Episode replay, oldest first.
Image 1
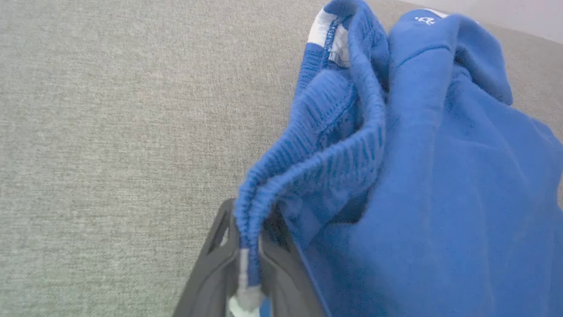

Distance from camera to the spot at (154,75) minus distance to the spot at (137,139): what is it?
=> 25 millimetres
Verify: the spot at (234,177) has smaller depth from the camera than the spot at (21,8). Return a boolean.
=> True
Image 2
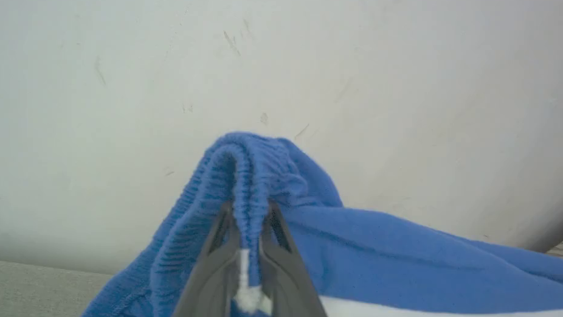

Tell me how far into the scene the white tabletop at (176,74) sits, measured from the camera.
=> 349 millimetres
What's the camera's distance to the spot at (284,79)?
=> 389 millimetres
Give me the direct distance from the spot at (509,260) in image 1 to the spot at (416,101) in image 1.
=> 98 millimetres
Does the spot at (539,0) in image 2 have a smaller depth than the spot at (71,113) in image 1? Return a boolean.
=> False
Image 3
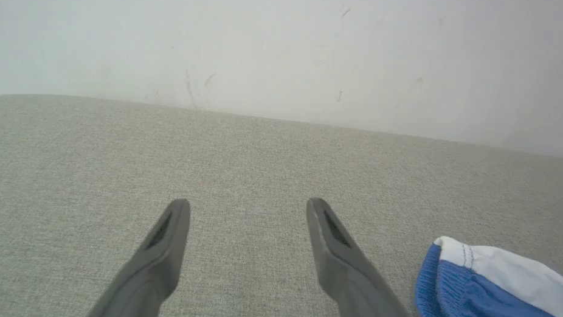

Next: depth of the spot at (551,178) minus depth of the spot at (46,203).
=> 154 millimetres
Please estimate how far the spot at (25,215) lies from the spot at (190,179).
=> 134 millimetres
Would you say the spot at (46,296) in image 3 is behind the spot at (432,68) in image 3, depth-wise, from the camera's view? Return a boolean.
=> False
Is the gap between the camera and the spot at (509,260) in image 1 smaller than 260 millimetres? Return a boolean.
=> True
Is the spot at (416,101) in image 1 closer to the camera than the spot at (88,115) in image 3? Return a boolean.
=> True
